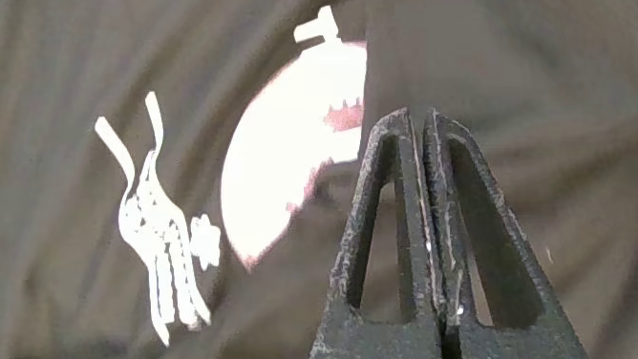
Tell me which of the spot at pixel 1,137 and the T-shirt located at 564,106 sits nearer to the lens. Answer in a sentence.
Answer:
I'd say the T-shirt located at 564,106.
Can you tell me which is farther away, the spot at pixel 130,156 or the spot at pixel 631,106? Answer in a sentence.
Answer:
I'd go with the spot at pixel 130,156.
From the camera, how far is the spot at pixel 173,185 in centimeters? Tell me briefly.
Answer:
Estimated at 28.8 cm.
depth from camera for the spot at pixel 290,31
Report lengths in centimeters. Answer in a sentence.
Answer:
It's about 24.8 cm away.
Tell me the distance from the viewpoint to the spot at pixel 27,79. Report lengths in centimeters. Tell me briefly.
Answer:
Close to 31.4 cm.
How far away from the viewer does the spot at pixel 563,131 sit in centimeters? Tell me briefly.
Answer:
18.0 cm from the camera.
